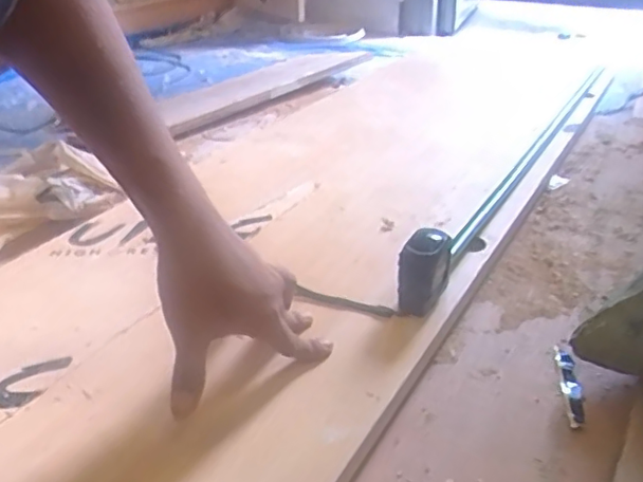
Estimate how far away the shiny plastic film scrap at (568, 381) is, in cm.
52.7
